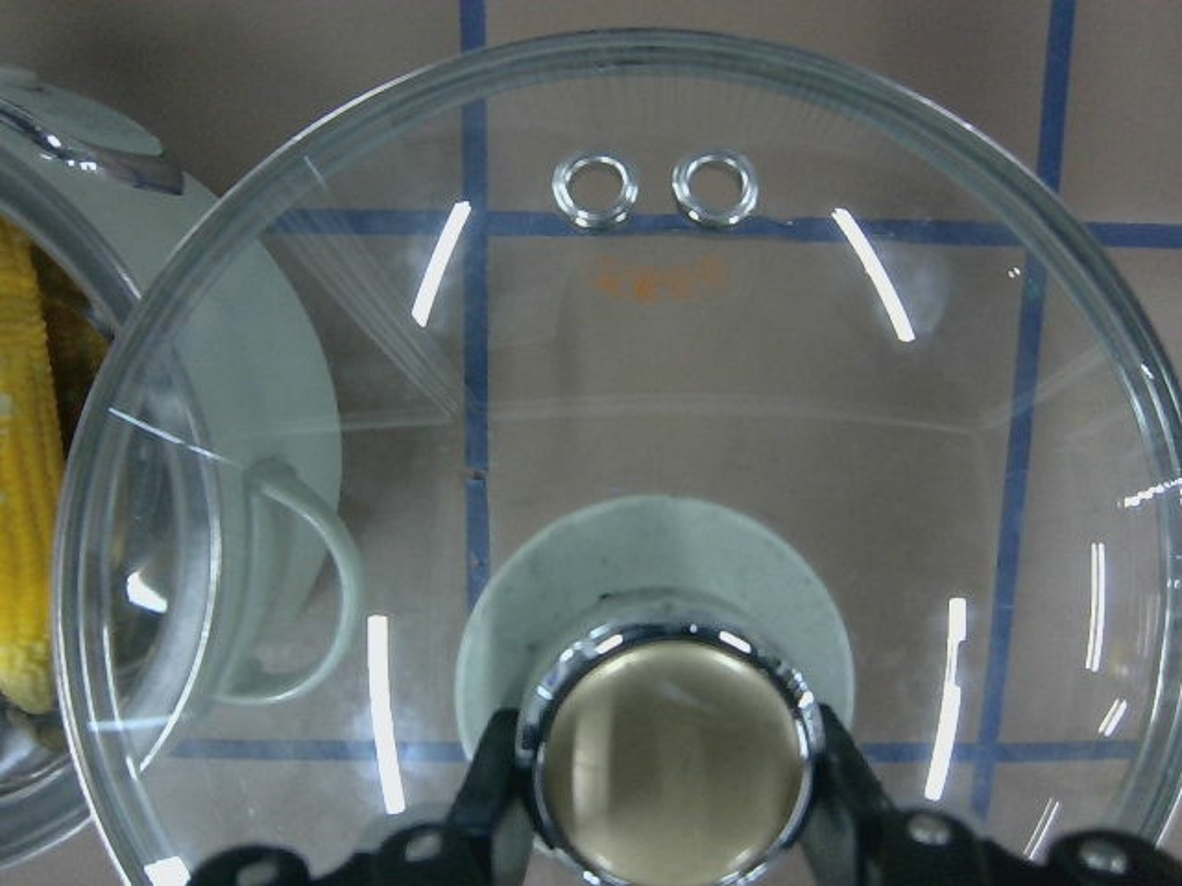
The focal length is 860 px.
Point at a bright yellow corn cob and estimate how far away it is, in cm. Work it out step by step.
Position in the image: (30, 438)
Endpoints: (32, 266), (32, 711)
Size in pixels = 711 - 266 = 445 px
Physical size ≈ 16.0 cm
Distance from the camera = focal length · physical size / size in pixels = 860 · 16.0 / 445 = 30.9 cm
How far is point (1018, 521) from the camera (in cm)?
38.4
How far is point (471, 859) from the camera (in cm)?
10.7
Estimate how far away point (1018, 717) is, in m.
0.403
